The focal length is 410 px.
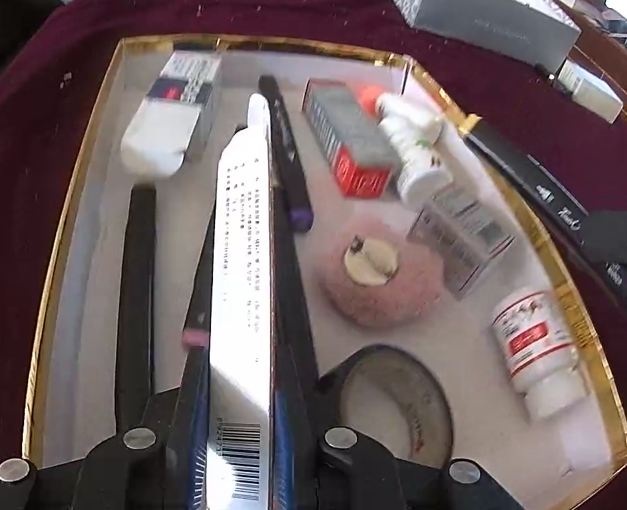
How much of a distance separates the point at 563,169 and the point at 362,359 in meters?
0.334

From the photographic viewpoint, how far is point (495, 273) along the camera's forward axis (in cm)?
22.7

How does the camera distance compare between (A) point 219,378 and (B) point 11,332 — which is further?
(B) point 11,332

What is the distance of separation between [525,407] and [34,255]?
0.828 ft

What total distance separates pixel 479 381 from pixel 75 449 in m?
0.176

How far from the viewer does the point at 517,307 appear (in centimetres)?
17.7

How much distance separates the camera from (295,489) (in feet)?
0.230

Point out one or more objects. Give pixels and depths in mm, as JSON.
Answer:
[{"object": "red carton", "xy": [350, 139], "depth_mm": 230}, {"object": "tape roll", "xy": [394, 400], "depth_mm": 163}, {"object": "gold-rimmed tray", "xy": [72, 232], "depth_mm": 141}, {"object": "black stick", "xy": [136, 286], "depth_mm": 156}, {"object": "long white box", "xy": [243, 273], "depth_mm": 115}, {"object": "pink puff", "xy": [380, 286], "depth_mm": 170}]

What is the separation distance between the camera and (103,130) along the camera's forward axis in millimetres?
197

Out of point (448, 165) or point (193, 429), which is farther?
point (448, 165)

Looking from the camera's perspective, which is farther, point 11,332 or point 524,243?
point 524,243

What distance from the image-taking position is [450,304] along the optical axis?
0.205 m

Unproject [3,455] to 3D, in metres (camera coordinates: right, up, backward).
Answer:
(-0.112, -0.077, -0.107)

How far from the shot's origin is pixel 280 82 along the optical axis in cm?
29.4

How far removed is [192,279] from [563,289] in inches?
7.28

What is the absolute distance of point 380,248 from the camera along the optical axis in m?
0.181

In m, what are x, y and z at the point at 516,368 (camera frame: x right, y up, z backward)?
(0.097, -0.052, -0.171)

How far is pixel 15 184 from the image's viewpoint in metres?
0.184
